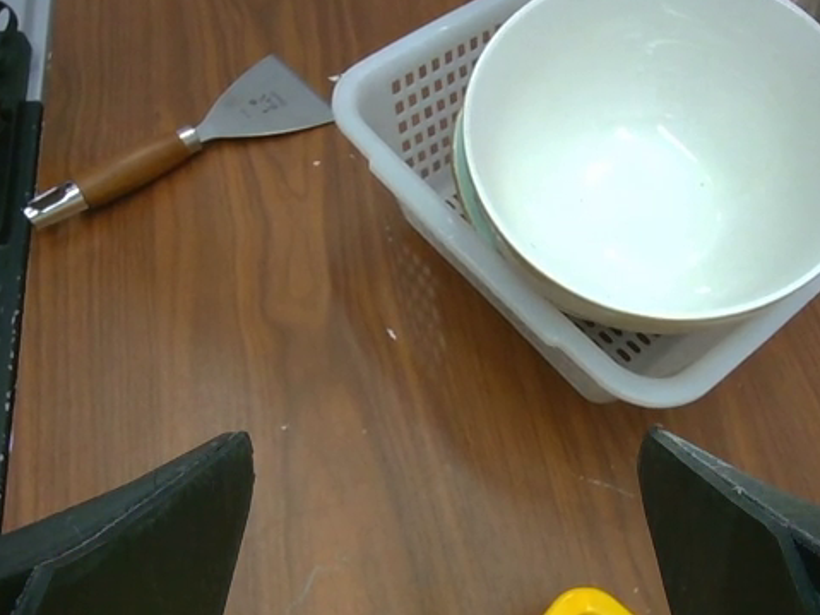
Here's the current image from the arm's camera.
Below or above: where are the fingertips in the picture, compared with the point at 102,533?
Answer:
above
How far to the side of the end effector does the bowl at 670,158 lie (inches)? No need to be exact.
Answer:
5 inches right
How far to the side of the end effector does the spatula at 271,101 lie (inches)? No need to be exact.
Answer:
5 inches left
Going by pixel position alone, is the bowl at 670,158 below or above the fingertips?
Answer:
above
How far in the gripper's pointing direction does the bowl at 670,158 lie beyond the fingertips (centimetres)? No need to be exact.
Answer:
23 centimetres
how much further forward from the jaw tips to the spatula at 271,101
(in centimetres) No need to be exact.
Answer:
39 centimetres
